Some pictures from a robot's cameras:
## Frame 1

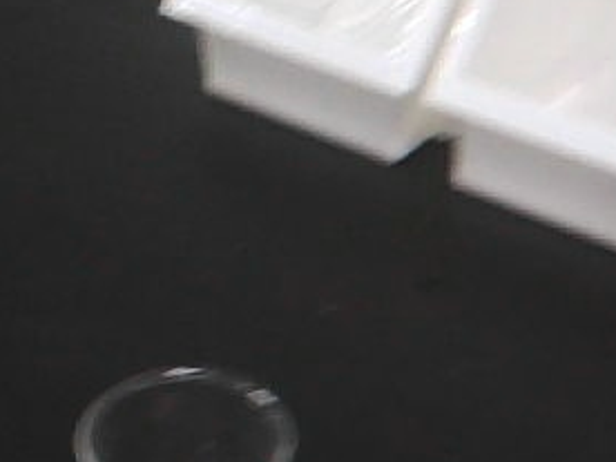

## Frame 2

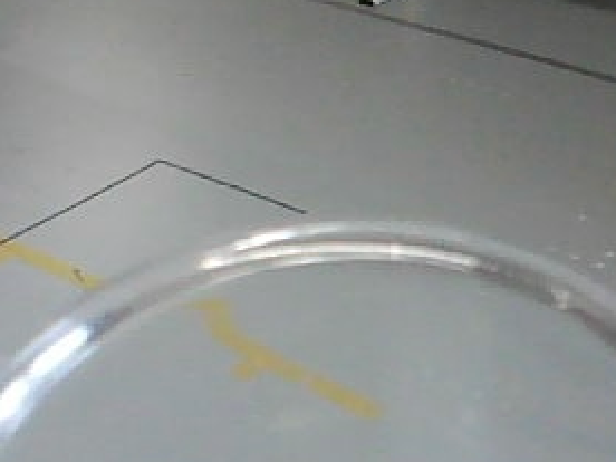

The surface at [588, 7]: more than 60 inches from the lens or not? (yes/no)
Yes.
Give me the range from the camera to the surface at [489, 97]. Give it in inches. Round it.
~116 inches.
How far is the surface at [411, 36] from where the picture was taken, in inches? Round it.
~130 inches.
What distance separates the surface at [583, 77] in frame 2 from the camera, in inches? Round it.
~121 inches.
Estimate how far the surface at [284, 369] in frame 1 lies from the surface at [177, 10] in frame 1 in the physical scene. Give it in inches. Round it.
~9 inches.
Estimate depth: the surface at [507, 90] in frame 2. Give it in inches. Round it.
~117 inches.
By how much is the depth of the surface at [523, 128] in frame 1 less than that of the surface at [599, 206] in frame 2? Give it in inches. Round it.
75 inches.
